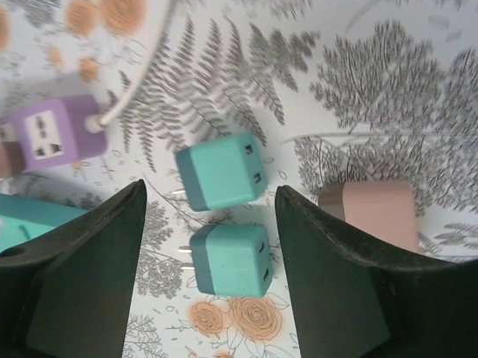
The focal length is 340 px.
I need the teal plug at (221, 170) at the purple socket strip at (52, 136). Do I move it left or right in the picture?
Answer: left
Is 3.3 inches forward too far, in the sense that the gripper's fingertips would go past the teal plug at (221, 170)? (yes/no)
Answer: yes
